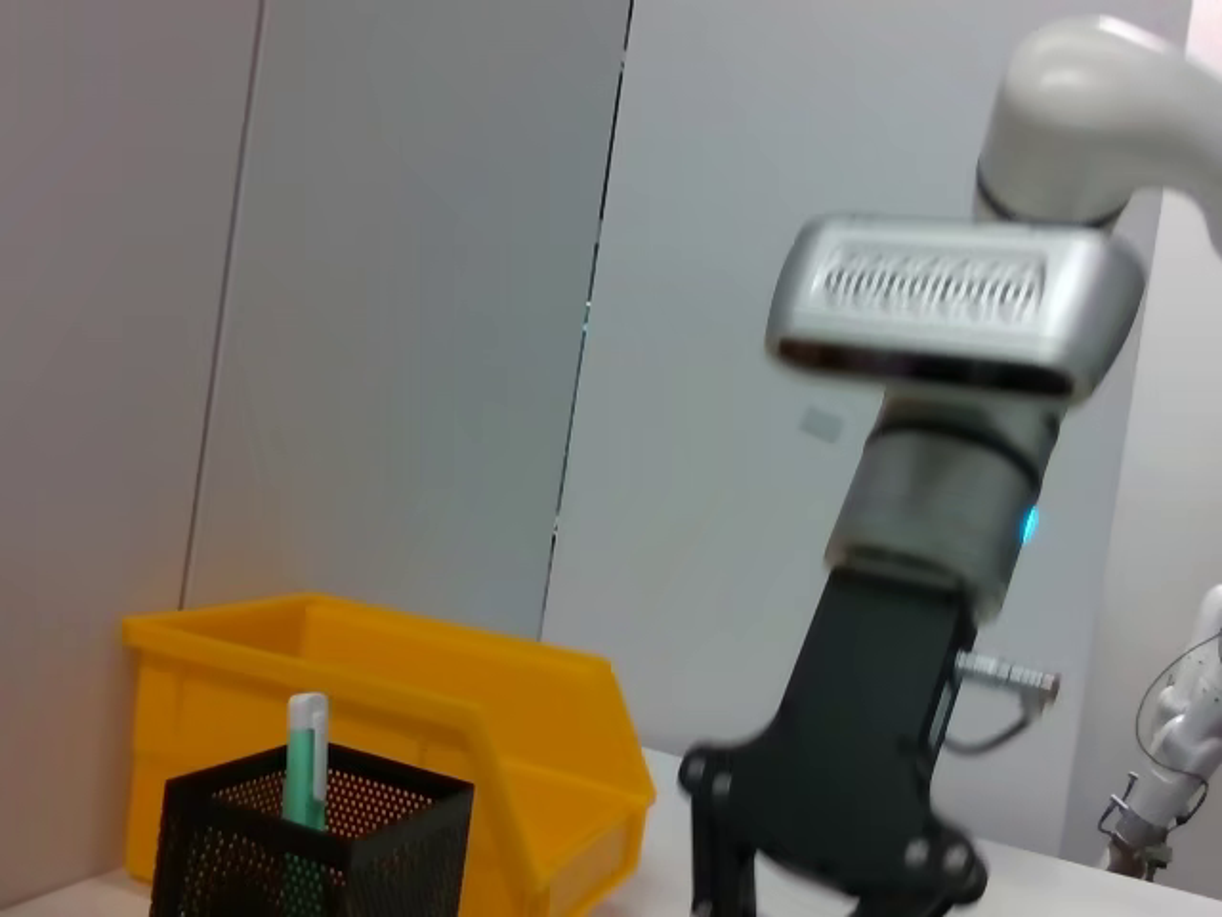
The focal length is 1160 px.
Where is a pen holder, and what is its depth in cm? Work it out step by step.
Pixel: (388, 858)
Endpoints: (161, 831), (466, 831)
Apparent span = 466 - 161 = 305 px
Real span ≈ 9.5 cm
Distance = focal length × real span / apparent span = 1160 × 9.5 / 305 = 36.1 cm
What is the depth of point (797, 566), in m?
0.860
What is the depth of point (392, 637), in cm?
61.6
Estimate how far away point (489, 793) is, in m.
0.454
